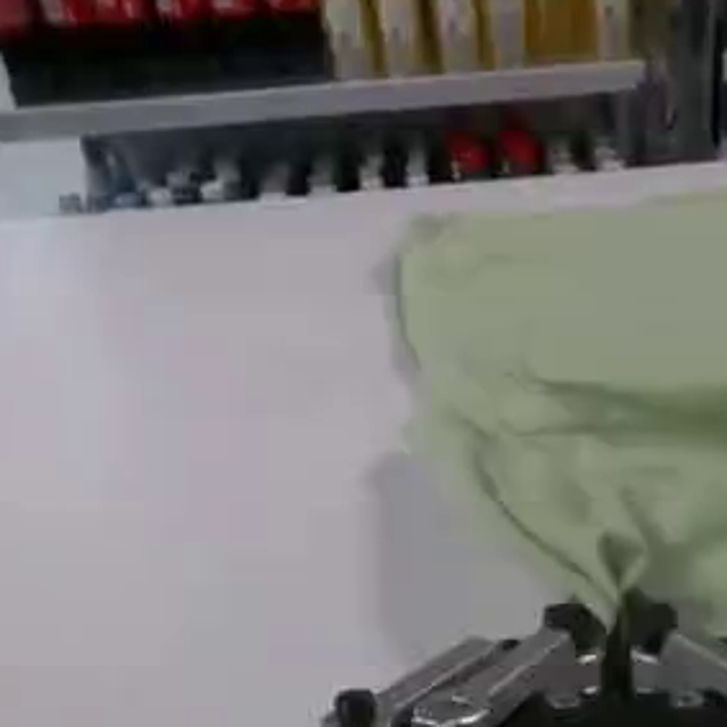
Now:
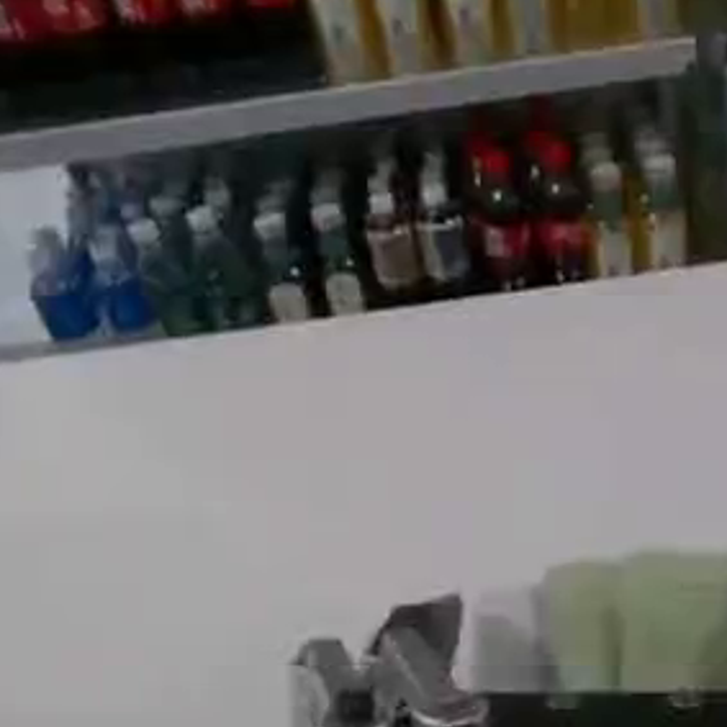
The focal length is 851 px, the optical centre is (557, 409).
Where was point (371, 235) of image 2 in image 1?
hidden
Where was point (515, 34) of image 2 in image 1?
[494, 48]
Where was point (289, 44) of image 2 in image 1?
[301, 44]
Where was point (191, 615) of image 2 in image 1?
[299, 315]
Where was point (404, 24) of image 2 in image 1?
[401, 33]
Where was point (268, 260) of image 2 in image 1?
hidden
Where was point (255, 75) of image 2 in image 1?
[270, 69]
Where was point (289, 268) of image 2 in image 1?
hidden
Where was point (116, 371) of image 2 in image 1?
[217, 216]
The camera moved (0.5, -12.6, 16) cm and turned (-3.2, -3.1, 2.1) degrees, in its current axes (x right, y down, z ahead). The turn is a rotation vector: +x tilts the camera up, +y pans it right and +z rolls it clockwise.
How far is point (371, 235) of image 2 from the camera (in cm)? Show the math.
In image 1: hidden, so can't triangulate
Depth ~ 108.1 cm
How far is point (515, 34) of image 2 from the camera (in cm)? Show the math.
In image 1: (494, 48)
Lens distortion: small
Corrected for the turn = (494, 48) rotated by (3.2, 3.1, -2.1) degrees = (525, -7)
Shift in y = -7 - 34 = -41 px
Pixels from centre = -7 - 409 = -416 px
Depth = (focal length * move down - pixels from centre * move ahead) / shift = (851 * (-12.6) - (-416) * 16) / (-41) = (-10722.6 - (-6656)) / (-41) = -4066.6 / (-41) = 99.2 cm
